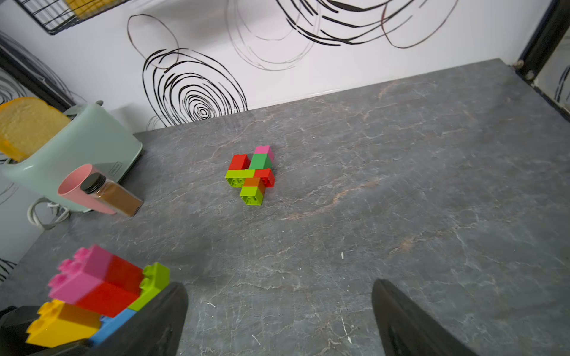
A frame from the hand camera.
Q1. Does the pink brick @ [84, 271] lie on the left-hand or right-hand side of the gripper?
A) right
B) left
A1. B

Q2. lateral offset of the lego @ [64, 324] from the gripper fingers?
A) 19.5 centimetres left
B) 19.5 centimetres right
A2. A

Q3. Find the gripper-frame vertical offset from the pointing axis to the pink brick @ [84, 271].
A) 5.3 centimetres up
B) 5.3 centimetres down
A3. B

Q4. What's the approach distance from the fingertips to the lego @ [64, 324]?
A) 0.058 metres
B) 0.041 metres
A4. B

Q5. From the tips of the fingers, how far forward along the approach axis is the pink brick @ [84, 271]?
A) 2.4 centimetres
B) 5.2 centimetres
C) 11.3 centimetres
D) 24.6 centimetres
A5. B

